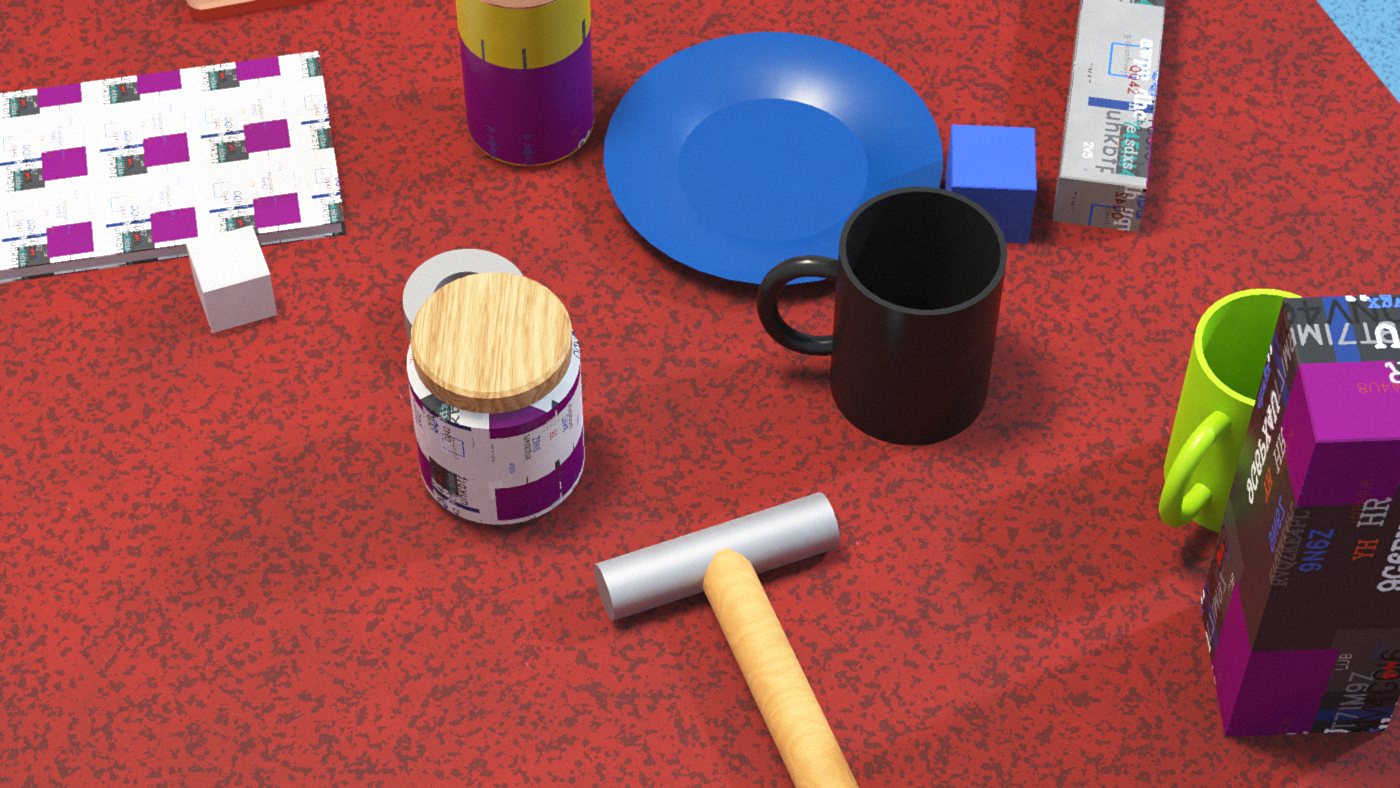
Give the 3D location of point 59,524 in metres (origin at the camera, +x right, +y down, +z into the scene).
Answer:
(-0.298, 0.061, 1.283)

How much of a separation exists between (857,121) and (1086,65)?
0.12 metres

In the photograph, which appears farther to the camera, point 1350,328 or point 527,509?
point 527,509

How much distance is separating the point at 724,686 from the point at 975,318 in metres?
0.20

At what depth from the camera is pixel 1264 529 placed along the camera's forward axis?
112.9cm

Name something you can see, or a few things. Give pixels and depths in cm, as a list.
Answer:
- jar (496, 398): 120.5 cm
- box (1314, 530): 108.9 cm

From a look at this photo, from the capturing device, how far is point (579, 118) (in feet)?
4.61

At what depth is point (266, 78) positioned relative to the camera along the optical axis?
1441 mm

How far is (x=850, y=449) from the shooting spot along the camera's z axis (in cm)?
131.1

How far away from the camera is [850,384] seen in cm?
129.9

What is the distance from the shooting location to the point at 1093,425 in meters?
1.32

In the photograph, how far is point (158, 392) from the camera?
133.0cm

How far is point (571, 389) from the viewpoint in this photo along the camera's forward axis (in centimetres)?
123.2

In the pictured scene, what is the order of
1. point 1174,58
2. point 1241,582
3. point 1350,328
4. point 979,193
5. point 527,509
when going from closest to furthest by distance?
point 1350,328 → point 1241,582 → point 527,509 → point 979,193 → point 1174,58

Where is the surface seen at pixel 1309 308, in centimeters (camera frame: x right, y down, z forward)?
(23.9, -3.3, 108.0)

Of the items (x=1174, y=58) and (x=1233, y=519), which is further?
(x=1174, y=58)

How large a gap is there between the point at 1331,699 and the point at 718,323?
13.86 inches

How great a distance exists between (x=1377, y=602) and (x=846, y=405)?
0.942ft
